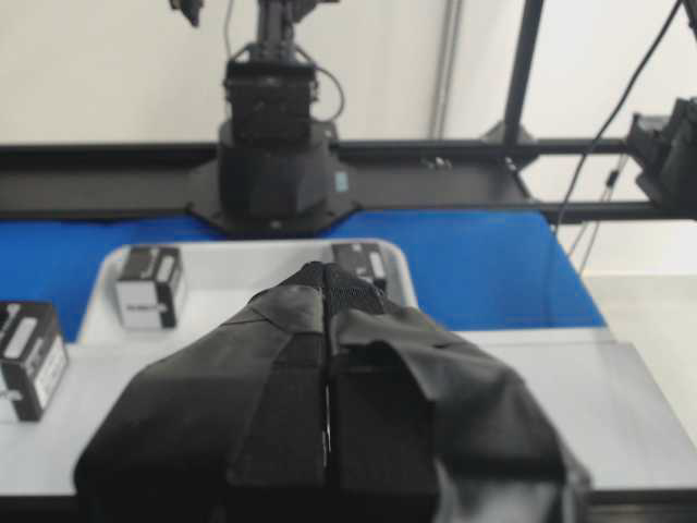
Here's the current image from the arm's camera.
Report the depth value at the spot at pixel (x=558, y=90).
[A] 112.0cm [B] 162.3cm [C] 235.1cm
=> [B] 162.3cm
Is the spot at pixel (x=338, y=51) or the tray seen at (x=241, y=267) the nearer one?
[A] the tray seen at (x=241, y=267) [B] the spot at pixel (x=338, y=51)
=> [A] the tray seen at (x=241, y=267)
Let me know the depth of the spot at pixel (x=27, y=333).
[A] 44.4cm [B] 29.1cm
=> [A] 44.4cm
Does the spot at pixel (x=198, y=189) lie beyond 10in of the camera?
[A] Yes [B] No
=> [A] Yes
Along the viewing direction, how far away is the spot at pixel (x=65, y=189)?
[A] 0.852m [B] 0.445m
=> [A] 0.852m
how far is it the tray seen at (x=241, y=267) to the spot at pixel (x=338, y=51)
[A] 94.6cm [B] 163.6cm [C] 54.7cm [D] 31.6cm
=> [A] 94.6cm
